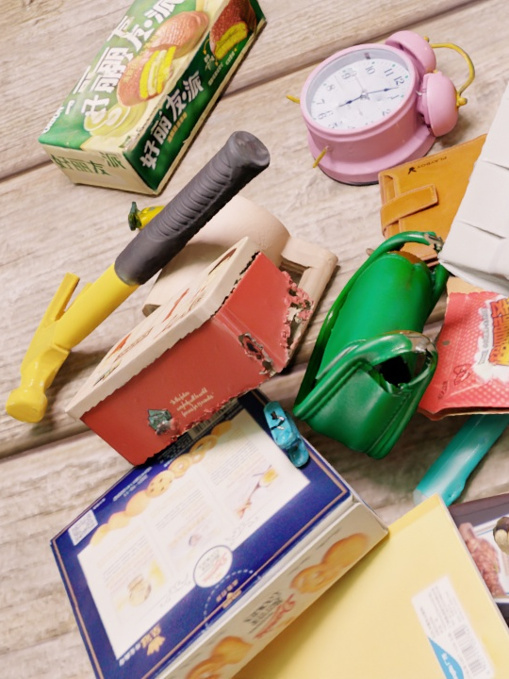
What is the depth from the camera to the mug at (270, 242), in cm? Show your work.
Opposite edges: (158, 274), (303, 341)
Actual size across the line of sight ~ 12.5 cm
Apparent size = sqrt((303 - 158)**2 + (341 - 274)**2) = 160 px
Focal length ~ 860 px
Distance = focal length * actual size / apparent size = 860 * 12.5 / 160 = 67.2 cm
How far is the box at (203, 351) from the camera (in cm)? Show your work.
Opposite edges: (101, 438), (291, 279)
Actual size across the line of sight ~ 16.8 cm
Apparent size = sqrt((291 - 101)**2 + (438 - 279)**2) = 248 px
Distance = focal length * actual size / apparent size = 860 * 16.8 / 248 = 58.3 cm
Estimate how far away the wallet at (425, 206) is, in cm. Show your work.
Opposite edges: (482, 135), (428, 263)
Actual size across the line of sight ~ 10.8 cm
Apparent size = sqrt((482 - 428)**2 + (263 - 135)**2) = 139 px
Distance = focal length * actual size / apparent size = 860 * 10.8 / 139 = 66.8 cm
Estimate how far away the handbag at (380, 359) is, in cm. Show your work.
Opposite edges: (433, 232), (334, 440)
Actual size across the line of sight ~ 15.0 cm
Apparent size = sqrt((433 - 334)**2 + (440 - 232)**2) = 230 px
Distance = focal length * actual size / apparent size = 860 * 15.0 / 230 = 56.1 cm
